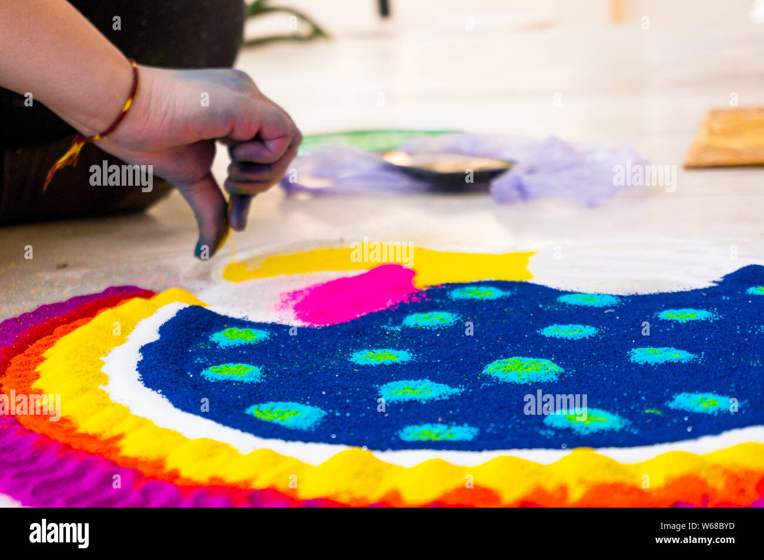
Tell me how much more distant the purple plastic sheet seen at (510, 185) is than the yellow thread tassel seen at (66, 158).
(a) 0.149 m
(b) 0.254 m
(b)
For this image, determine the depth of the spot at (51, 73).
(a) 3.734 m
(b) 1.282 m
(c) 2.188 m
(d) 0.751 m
(d)
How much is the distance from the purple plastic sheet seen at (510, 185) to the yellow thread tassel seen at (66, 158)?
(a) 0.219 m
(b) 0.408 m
(b)
